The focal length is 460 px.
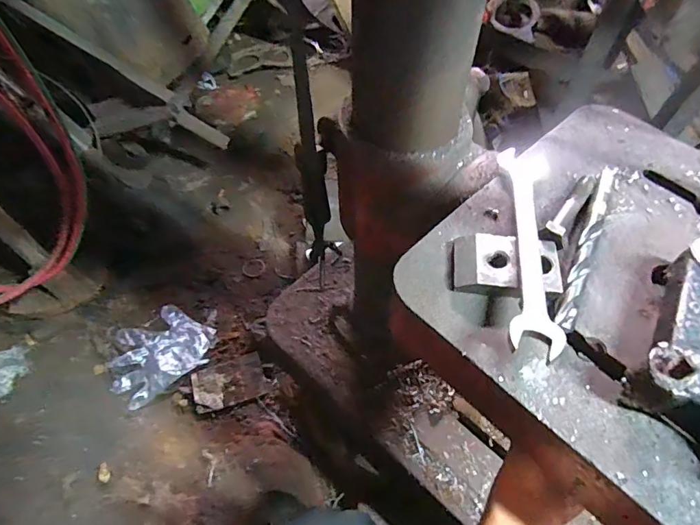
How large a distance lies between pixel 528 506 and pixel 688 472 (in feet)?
0.38

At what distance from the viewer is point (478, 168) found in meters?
0.40

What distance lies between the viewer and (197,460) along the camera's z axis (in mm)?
894

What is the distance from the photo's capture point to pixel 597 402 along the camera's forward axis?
27.9 cm

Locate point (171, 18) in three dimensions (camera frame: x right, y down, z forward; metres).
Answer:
(-0.422, -0.578, 1.102)

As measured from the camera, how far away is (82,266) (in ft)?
3.57

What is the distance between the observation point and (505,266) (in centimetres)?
32.1

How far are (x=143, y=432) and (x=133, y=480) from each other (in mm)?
88

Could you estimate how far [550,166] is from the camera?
1.270 feet

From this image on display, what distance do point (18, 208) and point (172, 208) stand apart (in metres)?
0.47

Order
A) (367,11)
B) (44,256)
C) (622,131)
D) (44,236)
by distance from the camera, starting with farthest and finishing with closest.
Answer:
(367,11), (44,236), (44,256), (622,131)

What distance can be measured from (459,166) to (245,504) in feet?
2.44

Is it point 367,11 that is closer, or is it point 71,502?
point 71,502

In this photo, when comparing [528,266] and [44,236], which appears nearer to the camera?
[528,266]

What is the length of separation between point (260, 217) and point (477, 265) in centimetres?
99.7

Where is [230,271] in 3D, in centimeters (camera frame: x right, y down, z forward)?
(-29.7, 2.3, 115.9)

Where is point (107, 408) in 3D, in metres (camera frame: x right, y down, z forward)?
(-0.489, 0.294, 0.943)

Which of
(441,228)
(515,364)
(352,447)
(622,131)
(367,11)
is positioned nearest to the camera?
(515,364)

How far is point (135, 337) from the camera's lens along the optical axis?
1.02 meters

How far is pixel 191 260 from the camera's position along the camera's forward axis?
3.854 ft

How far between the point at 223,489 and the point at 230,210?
689mm

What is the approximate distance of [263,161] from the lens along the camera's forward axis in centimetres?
132.3

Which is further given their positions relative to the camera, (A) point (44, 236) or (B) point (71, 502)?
(A) point (44, 236)
